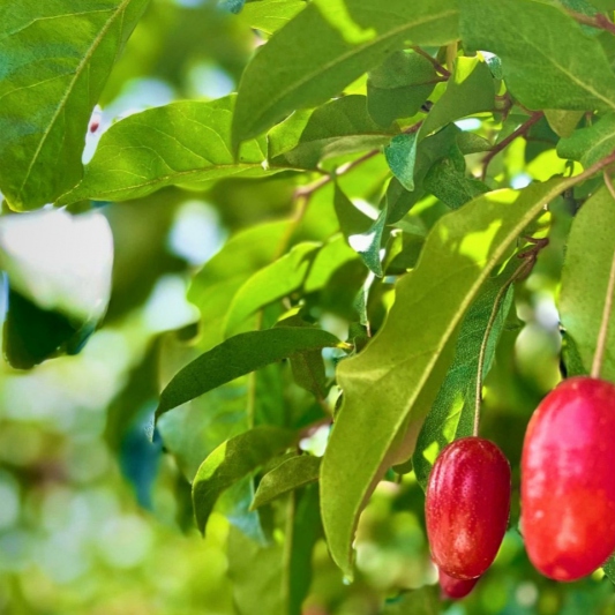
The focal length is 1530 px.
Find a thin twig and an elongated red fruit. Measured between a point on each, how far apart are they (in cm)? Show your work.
Thin twig: pixel (494, 312), depth ≈ 20.7 cm
Elongated red fruit: pixel (579, 477), depth ≈ 15.9 cm
Offset across the image ≈ 1.9 cm
Depth offset = 20.7 − 15.9 = 4.8 cm
Distance = √(offset across the image² + depth offset²) = √(1.9² + 4.8²) = 5.2 cm
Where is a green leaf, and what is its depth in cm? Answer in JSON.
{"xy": [414, 352], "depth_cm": 18.3}
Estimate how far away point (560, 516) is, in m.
0.159
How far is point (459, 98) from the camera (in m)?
0.201
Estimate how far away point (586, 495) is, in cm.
15.8
